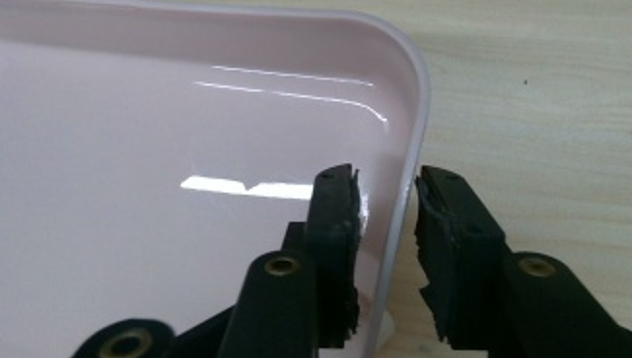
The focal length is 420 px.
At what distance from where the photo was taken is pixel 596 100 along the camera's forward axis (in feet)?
0.58

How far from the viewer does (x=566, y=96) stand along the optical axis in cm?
18.0

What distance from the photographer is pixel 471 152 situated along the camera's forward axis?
0.19 metres

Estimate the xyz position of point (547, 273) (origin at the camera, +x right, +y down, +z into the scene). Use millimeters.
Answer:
(38, 15, 66)

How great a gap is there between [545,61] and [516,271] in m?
0.16

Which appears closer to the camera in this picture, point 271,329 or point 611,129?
point 271,329

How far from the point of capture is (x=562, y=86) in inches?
7.14

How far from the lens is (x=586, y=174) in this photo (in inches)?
6.78

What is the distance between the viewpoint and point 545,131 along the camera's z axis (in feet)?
0.59

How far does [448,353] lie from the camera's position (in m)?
0.18

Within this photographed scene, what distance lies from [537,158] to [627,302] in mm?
67

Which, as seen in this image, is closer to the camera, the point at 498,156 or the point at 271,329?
the point at 271,329

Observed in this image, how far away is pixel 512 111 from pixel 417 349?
115 millimetres

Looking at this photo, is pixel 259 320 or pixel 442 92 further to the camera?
pixel 442 92

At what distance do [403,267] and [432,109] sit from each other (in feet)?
0.25

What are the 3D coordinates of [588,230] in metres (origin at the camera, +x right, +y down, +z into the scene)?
(0.114, 0.022, 0.168)

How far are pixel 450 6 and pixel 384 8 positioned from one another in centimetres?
3.4

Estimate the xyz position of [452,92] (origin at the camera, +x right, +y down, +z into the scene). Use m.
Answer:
(0.066, -0.042, 0.198)

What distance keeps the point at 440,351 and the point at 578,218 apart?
0.268 ft

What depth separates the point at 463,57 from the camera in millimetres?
199

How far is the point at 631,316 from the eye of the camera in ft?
0.52
